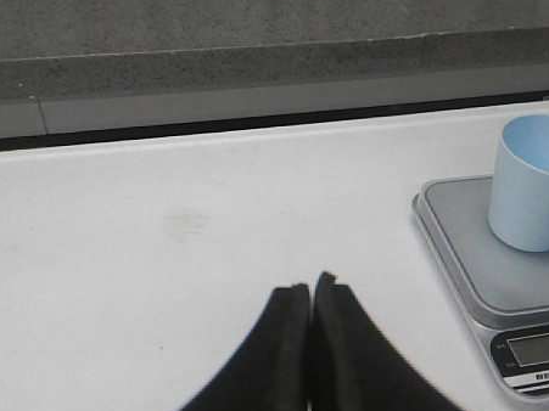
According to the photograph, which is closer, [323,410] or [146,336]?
[323,410]

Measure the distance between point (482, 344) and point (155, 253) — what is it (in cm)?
26.0

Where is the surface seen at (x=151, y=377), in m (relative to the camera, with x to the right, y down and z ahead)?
(-0.081, 0.114, 0.406)

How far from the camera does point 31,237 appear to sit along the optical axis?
505mm

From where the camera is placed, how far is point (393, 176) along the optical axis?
1.865 ft

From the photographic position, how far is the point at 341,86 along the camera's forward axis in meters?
0.62

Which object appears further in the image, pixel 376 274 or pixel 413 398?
pixel 376 274

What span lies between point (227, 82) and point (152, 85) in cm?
6.9

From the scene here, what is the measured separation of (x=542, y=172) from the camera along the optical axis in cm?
38.3

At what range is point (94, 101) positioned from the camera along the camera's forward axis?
0.58 metres

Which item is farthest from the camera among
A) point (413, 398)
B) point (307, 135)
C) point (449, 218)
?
point (307, 135)

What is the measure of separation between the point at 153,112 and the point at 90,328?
0.25m

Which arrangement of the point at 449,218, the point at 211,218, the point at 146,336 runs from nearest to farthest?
the point at 146,336, the point at 449,218, the point at 211,218

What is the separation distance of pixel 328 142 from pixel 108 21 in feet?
0.81

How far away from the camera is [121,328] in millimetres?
436

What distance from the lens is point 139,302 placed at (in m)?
0.45

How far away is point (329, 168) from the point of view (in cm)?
57.8

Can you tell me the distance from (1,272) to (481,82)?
511mm

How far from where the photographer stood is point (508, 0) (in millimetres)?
655

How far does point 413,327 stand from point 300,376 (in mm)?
365

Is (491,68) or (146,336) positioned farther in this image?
(491,68)

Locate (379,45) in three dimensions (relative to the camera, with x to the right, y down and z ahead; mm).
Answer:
(103, -158, 579)

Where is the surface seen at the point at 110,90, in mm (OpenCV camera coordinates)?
(-152, -107, 564)
